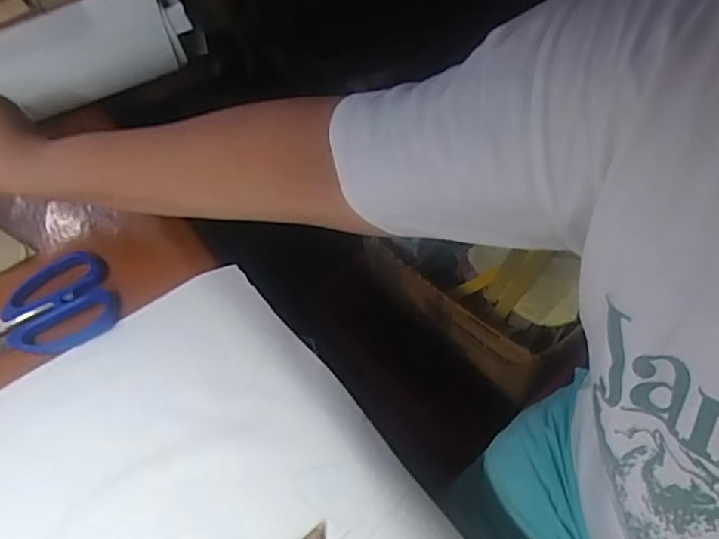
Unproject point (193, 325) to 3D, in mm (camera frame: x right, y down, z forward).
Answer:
(-122, 44, 458)

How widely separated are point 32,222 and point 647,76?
534 mm

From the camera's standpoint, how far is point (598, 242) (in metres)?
0.26

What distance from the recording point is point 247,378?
1.409ft

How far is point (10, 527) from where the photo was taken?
0.40 metres

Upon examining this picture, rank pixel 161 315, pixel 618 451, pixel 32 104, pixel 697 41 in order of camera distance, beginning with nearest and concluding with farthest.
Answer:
pixel 697 41 → pixel 618 451 → pixel 161 315 → pixel 32 104

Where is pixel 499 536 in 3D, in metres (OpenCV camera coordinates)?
(0.120, 0.224, 0.470)

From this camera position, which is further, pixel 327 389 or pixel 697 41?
pixel 327 389

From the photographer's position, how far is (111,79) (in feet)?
1.88

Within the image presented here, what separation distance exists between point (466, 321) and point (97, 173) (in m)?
0.43

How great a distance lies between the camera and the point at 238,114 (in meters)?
0.40

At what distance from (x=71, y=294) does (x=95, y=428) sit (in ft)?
0.38

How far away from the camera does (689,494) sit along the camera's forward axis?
0.829 ft

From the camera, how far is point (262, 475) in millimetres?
390

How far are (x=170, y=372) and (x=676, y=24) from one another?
15.17 inches

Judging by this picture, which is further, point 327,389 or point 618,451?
point 327,389

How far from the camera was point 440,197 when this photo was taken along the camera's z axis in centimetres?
31.9

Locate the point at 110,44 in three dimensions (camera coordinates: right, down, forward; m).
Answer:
(-0.220, -0.204, 0.561)

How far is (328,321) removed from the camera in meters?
0.78

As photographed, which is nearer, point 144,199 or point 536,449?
point 144,199

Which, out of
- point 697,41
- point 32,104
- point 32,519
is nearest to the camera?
point 697,41

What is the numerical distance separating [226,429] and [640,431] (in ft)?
0.88

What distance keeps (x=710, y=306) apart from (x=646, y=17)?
4.60 inches
